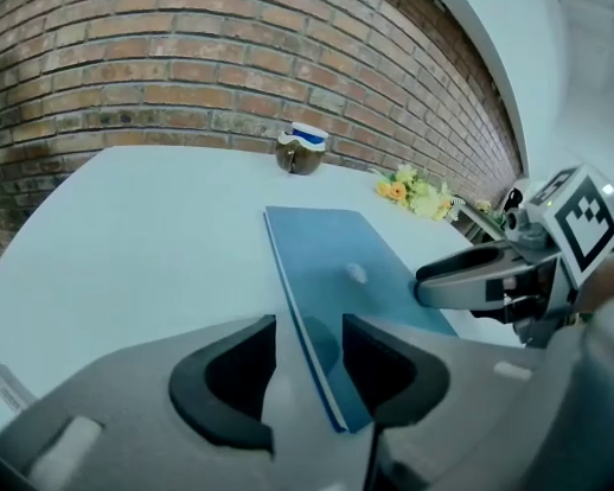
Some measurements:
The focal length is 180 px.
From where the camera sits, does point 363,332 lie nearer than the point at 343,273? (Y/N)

Y

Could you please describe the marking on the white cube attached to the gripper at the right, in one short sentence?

It has a black and white square pattern, like a fiducial marker.

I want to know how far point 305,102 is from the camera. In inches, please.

16.0

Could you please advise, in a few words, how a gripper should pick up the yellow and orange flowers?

Gently, by the stems

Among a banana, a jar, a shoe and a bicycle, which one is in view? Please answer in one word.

Jar

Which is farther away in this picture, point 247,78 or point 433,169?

point 433,169

